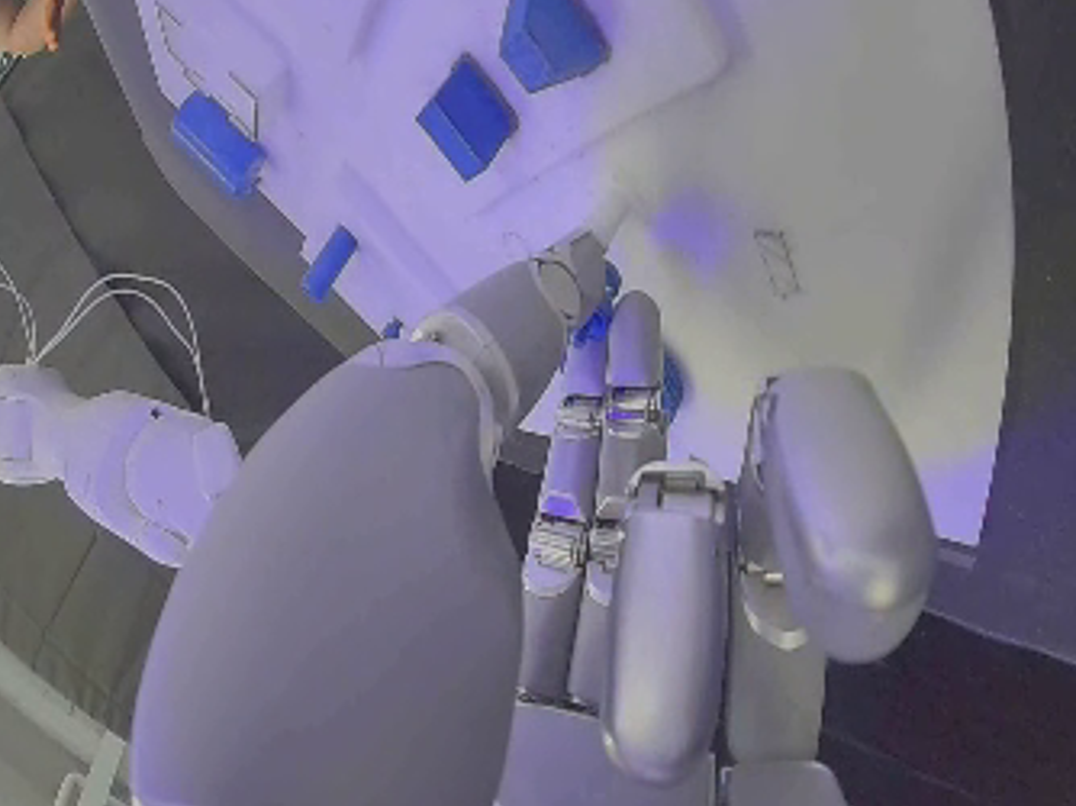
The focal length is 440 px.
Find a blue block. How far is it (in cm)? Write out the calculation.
Pixel: (468, 114)
Opposite edges: (441, 85), (495, 153)
Apparent size = sqrt((495 - 441)^2 + (153 - 85)^2) = 87 px
Real size ≈ 2.0 cm
Distance from the camera = focal length * real size / apparent size = 440 * 2.0 / 87 = 10.1 cm
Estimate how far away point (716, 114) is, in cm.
8.1
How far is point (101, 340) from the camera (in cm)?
97.4
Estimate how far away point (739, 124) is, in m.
0.079
